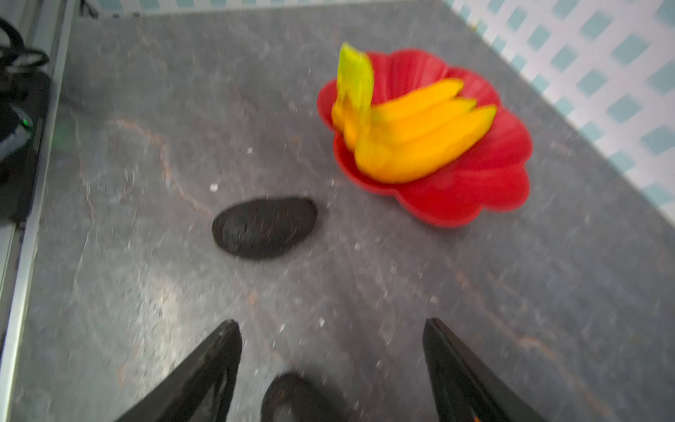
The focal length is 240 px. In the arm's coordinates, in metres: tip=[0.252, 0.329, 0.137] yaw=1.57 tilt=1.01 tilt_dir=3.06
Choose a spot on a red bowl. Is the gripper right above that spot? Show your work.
Red bowl: at (483, 179)
Where the gripper would land: (309, 345)
Gap right in the image ≈ 0.201 m
Gap up in the image ≈ 0.161 m
Image right, in the arm's axes = (cos(yaw), sin(yaw)) = (cos(1.57), sin(1.57)) = (0.001, 1.000)
Image up, in the arm's axes = (-sin(yaw), cos(yaw)) = (-1.000, 0.001)
Move = gap right * image right + gap up * image up = 0.201 * (0.001, 1.000) + 0.161 * (-1.000, 0.001) = (-0.161, 0.201) m
New position = tip + move = (0.252, 0.329) + (-0.161, 0.201) = (0.091, 0.530) m
Length of the move = sqrt((-0.161)^2 + 0.201^2) = 0.258 m
Lined up (within 0.02 m)? 0.258 >= 0.02, so no
